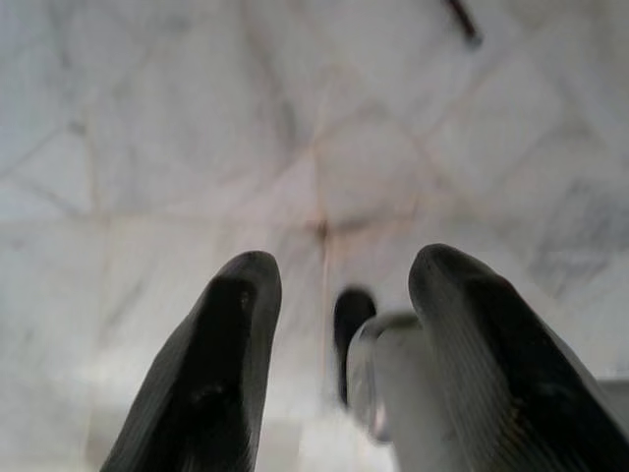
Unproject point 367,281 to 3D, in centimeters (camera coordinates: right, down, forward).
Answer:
(8.0, 7.5, 66.3)

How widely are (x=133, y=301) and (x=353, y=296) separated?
1.191 ft

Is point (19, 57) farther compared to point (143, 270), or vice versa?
point (19, 57)

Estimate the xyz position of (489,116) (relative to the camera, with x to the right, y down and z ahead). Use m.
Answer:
(0.321, -0.225, 0.747)

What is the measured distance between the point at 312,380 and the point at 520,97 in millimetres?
671

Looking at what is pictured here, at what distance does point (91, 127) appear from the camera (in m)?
0.711

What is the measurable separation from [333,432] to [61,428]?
1.440ft

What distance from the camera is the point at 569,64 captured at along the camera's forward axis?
843mm

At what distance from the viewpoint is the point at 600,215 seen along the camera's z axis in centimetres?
70.2

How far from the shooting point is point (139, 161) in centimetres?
68.8

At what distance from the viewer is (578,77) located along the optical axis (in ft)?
2.756

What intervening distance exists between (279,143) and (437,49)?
367 mm

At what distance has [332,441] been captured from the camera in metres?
0.637

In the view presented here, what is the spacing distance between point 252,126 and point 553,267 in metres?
0.567

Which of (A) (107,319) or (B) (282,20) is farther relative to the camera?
(B) (282,20)

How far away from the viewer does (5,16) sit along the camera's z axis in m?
0.815

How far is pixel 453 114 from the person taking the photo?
0.722 meters

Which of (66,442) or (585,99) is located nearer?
(66,442)

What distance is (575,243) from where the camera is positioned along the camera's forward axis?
2.229ft

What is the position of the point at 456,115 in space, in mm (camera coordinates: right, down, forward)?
(250, -220, 723)

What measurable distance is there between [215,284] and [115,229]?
0.676m
